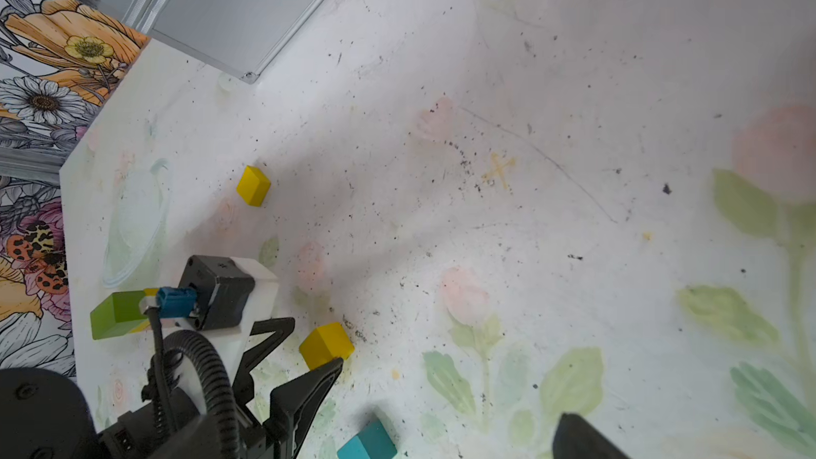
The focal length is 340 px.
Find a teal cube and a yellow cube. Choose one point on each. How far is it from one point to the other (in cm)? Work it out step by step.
Teal cube: at (367, 453), depth ≈ 26.5 cm
Yellow cube: at (326, 346), depth ≈ 29.1 cm
Offset across the image ≈ 7.8 cm
Depth offset = 29.1 - 26.5 = 2.6 cm
Straight-line distance = √(offset across the image² + depth offset²) = √(7.8² + 2.6²) = 8.2 cm
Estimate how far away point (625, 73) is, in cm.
20.9
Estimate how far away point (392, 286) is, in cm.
29.2
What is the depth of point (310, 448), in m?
0.338
